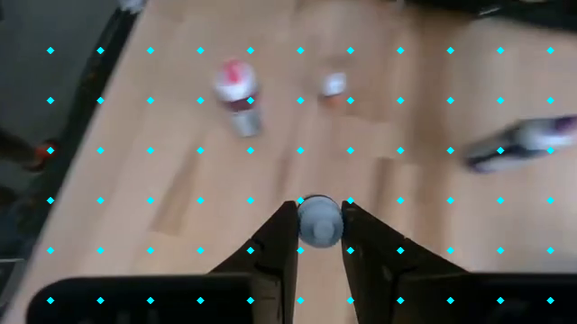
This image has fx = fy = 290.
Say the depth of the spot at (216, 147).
The depth is 0.320 m.

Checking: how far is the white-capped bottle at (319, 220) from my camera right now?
Approximately 0.097 m.

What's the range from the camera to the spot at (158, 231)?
The spot at (158, 231) sits about 0.296 m away.

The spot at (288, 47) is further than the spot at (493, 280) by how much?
Just about 0.324 m.

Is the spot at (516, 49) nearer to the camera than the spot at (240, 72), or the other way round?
Looks like the spot at (240, 72).

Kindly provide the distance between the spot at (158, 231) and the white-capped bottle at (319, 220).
The distance is about 0.251 m.

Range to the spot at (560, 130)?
Somewhere near 0.226 m.

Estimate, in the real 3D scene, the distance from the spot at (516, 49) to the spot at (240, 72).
Approximately 0.363 m.

